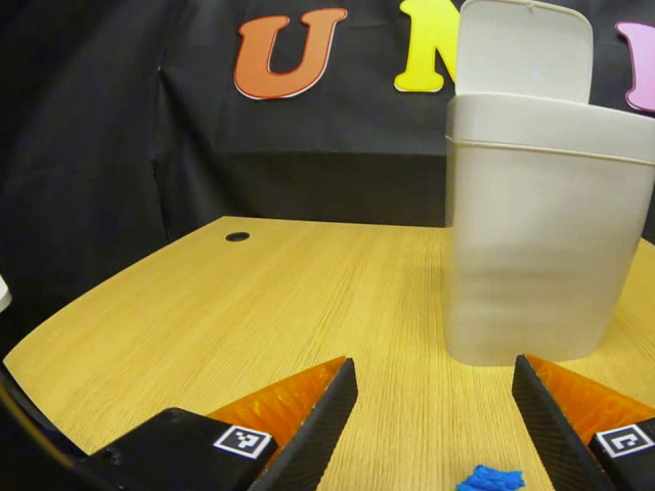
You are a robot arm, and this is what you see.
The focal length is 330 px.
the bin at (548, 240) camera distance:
21 centimeters
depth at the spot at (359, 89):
65 centimeters
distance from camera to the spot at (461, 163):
22 centimeters
